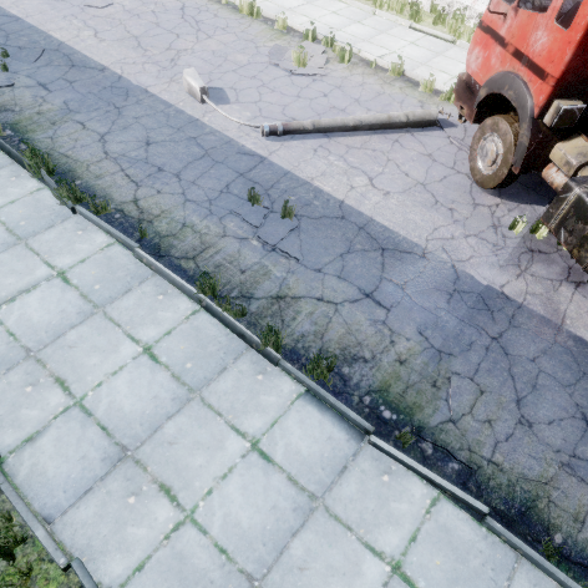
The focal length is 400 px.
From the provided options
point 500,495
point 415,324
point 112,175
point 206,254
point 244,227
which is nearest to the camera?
point 500,495

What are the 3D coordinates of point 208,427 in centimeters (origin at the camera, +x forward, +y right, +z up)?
(473, -103, -164)

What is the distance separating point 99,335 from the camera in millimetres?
5522

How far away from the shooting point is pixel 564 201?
5947 millimetres

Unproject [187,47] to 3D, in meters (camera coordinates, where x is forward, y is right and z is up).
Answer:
(11.51, -2.81, 6.47)

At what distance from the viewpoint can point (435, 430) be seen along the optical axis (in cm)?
477

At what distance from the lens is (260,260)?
6575mm

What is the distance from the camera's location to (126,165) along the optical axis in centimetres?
803

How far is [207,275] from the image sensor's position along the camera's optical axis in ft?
20.7

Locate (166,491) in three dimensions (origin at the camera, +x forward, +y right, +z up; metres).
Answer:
(4.25, -1.40, -2.18)

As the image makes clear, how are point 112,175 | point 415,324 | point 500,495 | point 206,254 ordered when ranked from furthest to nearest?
1. point 112,175
2. point 206,254
3. point 415,324
4. point 500,495

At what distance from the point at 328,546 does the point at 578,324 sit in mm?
5074

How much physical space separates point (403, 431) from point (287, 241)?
3.63 meters

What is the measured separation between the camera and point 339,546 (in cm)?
394

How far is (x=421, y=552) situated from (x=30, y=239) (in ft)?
23.3

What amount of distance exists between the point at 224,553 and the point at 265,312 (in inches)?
124

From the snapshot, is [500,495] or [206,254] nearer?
[500,495]

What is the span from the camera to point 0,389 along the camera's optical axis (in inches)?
195

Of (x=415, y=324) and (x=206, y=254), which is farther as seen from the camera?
(x=206, y=254)

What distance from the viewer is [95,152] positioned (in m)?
8.24

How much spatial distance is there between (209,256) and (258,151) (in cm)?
310

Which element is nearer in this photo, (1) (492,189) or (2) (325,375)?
(2) (325,375)

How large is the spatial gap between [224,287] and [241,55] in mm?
8133
